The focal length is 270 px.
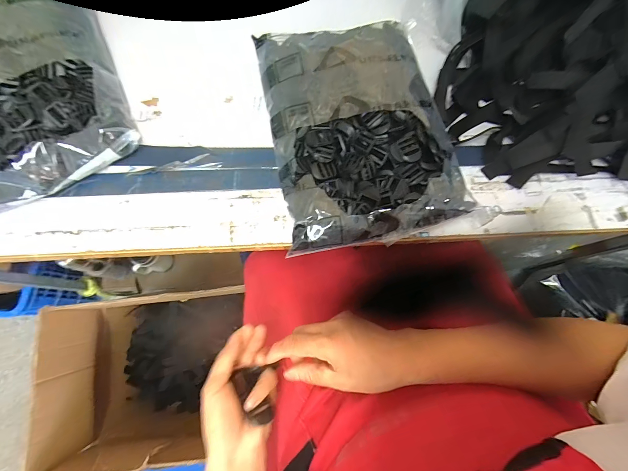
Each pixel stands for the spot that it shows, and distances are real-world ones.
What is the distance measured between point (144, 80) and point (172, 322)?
2.265ft

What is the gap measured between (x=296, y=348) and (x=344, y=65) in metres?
0.41

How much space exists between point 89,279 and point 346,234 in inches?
37.41

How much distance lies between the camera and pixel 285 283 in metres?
0.45

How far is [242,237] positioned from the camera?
15.98 inches

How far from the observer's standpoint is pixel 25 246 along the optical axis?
0.40 metres

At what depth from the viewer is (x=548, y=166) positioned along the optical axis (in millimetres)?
442

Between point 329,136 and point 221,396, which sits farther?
point 329,136

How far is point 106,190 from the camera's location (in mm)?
418

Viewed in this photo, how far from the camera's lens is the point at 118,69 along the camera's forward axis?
1.574ft

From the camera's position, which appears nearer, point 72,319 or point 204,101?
point 204,101

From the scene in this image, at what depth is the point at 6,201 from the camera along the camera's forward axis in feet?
1.29

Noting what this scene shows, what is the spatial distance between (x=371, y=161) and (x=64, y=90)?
47.8 centimetres

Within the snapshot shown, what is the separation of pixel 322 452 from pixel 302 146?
39.1cm

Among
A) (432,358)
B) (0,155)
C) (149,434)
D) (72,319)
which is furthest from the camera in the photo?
(149,434)

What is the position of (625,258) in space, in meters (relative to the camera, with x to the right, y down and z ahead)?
(0.829, 0.061, 0.722)

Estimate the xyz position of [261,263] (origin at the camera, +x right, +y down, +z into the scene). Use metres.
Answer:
(-0.089, 0.047, 0.462)

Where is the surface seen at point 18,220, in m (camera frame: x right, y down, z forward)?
(-0.437, -0.022, 0.400)

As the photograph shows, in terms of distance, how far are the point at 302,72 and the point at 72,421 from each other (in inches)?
34.64

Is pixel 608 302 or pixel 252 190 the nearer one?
pixel 252 190

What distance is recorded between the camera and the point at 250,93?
47.4 centimetres

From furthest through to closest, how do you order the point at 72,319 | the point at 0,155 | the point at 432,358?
the point at 72,319 > the point at 0,155 > the point at 432,358

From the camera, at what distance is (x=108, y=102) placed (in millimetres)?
424
